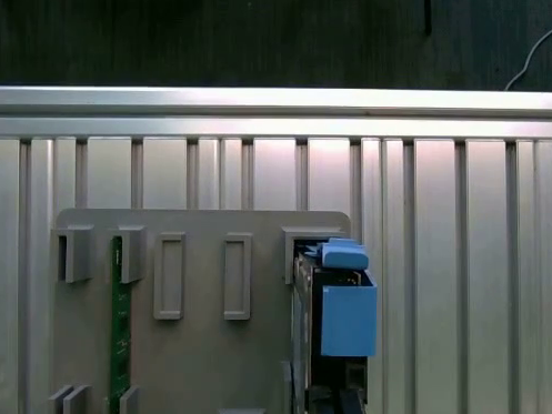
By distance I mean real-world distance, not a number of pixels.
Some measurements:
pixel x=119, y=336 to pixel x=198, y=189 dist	11.3 cm.
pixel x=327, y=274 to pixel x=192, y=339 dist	18.0 cm.
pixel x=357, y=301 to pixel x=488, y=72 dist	120.6 cm.
